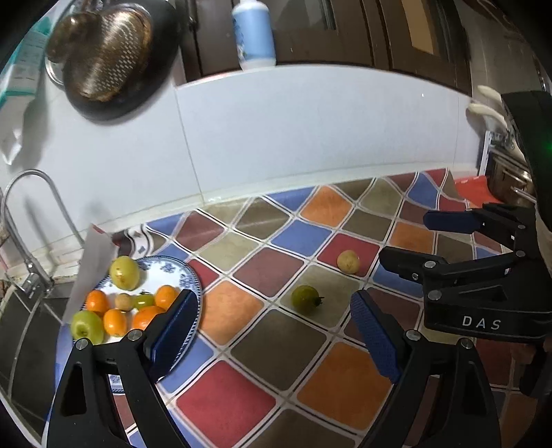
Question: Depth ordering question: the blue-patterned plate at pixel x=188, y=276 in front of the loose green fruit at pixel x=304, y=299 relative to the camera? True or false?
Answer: False.

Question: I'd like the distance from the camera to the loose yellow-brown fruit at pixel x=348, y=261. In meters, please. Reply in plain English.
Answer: The loose yellow-brown fruit at pixel x=348, y=261 is at a depth of 0.227 meters.

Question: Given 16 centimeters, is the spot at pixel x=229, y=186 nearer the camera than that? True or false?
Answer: False.

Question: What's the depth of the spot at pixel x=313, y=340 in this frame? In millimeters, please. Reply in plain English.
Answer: The z-distance from the camera to the spot at pixel x=313, y=340 is 177 millimeters.

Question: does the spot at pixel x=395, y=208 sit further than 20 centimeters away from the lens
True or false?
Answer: True.

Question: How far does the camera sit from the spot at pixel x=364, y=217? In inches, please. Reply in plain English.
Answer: The distance between the lens and the spot at pixel x=364, y=217 is 12.8 inches.

